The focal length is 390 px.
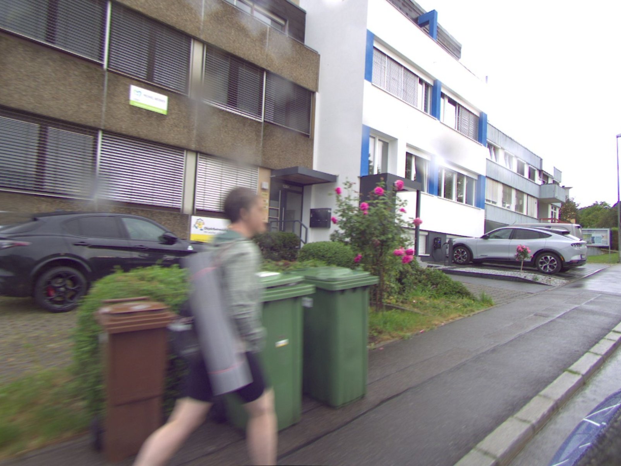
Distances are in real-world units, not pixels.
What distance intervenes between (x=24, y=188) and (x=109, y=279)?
3675mm

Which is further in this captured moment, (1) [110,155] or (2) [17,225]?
(1) [110,155]

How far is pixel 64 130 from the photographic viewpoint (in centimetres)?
875

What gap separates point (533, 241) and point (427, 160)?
522 cm

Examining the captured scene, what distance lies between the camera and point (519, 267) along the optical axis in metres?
14.8

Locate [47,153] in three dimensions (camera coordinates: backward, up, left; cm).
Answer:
(-856, 176, 610)

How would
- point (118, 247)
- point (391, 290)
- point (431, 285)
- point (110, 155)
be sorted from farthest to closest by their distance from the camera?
point (110, 155) → point (431, 285) → point (391, 290) → point (118, 247)

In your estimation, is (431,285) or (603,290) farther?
(603,290)

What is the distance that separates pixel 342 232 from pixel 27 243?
16.1ft

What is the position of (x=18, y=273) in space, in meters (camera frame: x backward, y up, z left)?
(-5.63, -0.60, 4.47)

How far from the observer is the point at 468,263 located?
15730 mm

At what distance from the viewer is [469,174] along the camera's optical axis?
20938mm

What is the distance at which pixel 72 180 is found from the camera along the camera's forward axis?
891cm

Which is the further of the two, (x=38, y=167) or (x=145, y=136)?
(x=145, y=136)

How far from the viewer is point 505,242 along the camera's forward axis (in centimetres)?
1466

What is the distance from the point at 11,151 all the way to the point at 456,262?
594 inches

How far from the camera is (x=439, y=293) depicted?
26.0 feet

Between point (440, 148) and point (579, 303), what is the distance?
1038 centimetres

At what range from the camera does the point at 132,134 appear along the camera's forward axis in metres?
9.71

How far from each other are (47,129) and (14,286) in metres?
4.53

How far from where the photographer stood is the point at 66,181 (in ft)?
28.9

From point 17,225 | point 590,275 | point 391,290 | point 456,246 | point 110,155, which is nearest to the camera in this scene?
point 17,225

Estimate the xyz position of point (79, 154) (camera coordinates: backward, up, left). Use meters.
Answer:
(-9.00, 1.83, 5.61)
